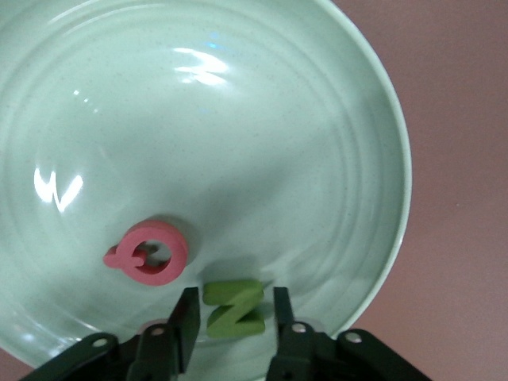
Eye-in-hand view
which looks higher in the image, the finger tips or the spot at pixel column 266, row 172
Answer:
the spot at pixel column 266, row 172
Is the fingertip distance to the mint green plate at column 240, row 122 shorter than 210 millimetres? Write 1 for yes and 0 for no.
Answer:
1
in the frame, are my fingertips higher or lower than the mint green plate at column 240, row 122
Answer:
lower
